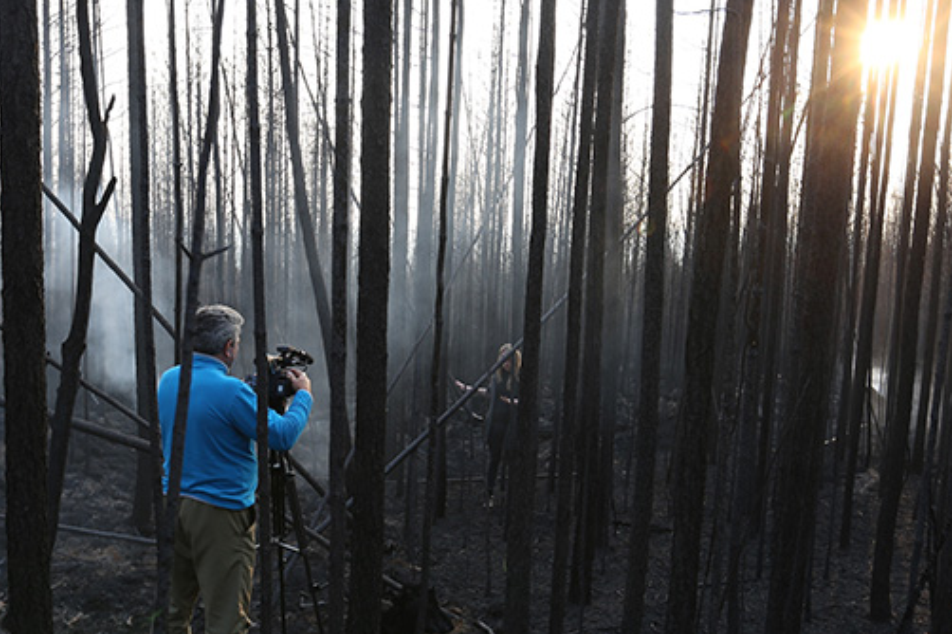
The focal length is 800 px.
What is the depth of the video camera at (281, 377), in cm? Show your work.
Endpoints: (304, 350), (269, 408)
Actual size: about 25.3 cm
Size in pixels = sqrt((304 - 269)^2 + (408 - 350)^2) = 68 px
Distance = focal length * actual size / size in pixels = 800 * 25.3 / 68 = 297.6 cm
